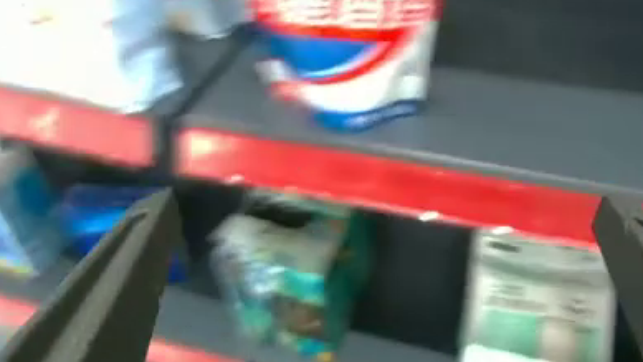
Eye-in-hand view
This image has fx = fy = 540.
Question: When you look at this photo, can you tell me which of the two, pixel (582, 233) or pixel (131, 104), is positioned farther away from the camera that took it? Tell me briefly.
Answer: Pixel (131, 104).

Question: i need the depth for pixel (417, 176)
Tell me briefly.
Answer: Somewhere near 0.404 m.

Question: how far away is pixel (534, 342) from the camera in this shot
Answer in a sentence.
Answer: It's 0.629 m away.

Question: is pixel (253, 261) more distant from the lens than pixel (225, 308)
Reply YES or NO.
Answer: NO

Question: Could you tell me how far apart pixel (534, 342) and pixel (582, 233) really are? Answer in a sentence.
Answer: I'd say 0.302 m.

